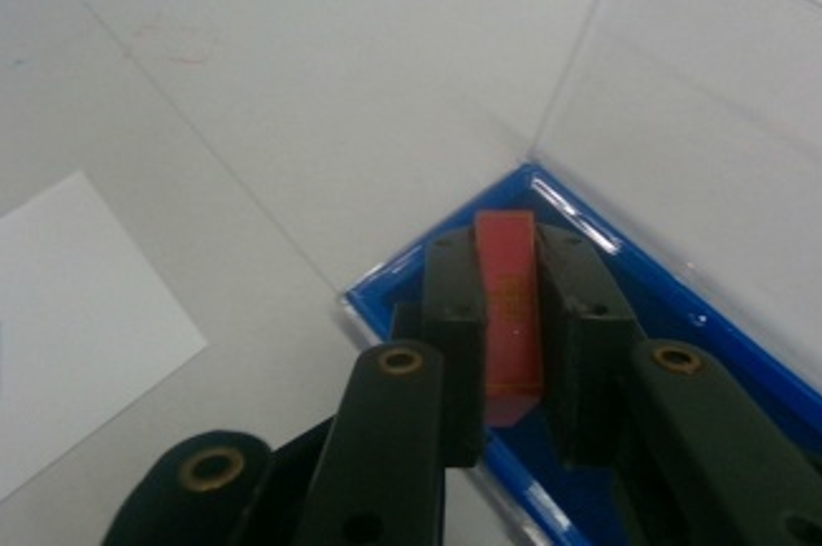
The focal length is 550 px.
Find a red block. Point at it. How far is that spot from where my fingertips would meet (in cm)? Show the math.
Where the fingertips would meet: pixel (497, 274), depth ≈ 11.2 cm
Red block: pixel (507, 307), depth ≈ 9.5 cm
Forward = object depth - fingertip depth = 9.5 - 11.2 = -1.7 cm
Right of the fingertips ≈ 0.0 cm
Down from the fingertips ≈ 0.5 cm
Total distance = sqrt(forward^2 + right^2 + down^2) = sqrt((-1.7)^2 + 0.0^2 + 0.5^2) = 1.8 cm
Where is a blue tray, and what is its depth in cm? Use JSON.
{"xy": [689, 319], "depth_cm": 16.6}
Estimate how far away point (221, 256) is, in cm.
20.3
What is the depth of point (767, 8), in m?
0.27
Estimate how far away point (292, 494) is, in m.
0.06
